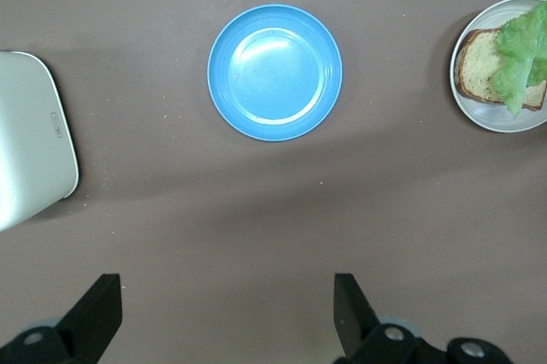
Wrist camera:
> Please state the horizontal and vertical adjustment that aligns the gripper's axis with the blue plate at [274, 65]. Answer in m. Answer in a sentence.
The sideways and vertical offset from the gripper's axis to the blue plate at [274, 65] is 0.044m right and 0.147m up.
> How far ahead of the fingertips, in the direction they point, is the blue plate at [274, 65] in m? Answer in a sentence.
The approach depth from the fingertips to the blue plate is about 0.395m.
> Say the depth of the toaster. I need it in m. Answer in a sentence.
The depth of the toaster is 0.422m.
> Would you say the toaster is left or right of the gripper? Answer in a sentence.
The toaster lies to the gripper's left.
